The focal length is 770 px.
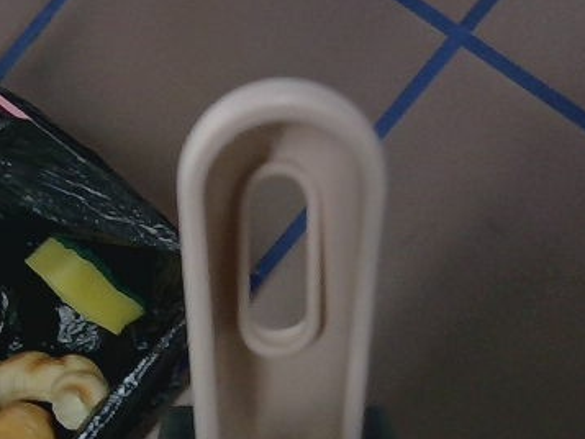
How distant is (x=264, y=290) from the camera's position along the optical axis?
1.604 ft

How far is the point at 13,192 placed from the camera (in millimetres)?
429

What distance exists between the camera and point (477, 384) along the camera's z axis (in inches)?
18.56

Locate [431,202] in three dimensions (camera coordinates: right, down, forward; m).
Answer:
(0.086, -0.010, 0.491)

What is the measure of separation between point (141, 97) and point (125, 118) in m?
0.02

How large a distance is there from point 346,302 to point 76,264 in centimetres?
36.2

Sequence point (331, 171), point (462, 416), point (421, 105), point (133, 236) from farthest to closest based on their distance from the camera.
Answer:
point (421, 105)
point (462, 416)
point (133, 236)
point (331, 171)

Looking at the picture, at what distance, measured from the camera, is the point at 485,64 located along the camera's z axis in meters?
0.50

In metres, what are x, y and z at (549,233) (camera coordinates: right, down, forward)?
(0.155, 0.009, 0.482)

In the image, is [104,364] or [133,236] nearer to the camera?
[133,236]

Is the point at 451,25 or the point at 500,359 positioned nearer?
the point at 500,359

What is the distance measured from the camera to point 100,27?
52.8 centimetres

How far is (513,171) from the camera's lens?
1.607ft

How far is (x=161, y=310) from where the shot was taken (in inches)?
18.36

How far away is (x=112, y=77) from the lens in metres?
0.52

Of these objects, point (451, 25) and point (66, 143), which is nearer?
point (66, 143)

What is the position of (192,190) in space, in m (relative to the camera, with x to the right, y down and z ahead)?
(-0.015, -0.004, 0.117)

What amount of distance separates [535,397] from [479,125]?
0.17 meters

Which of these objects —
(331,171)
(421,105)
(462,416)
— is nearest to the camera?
(331,171)

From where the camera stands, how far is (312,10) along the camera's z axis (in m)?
0.52

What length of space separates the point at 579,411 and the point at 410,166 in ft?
0.58

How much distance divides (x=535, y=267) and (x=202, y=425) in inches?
14.98

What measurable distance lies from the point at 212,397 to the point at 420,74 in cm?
40.3
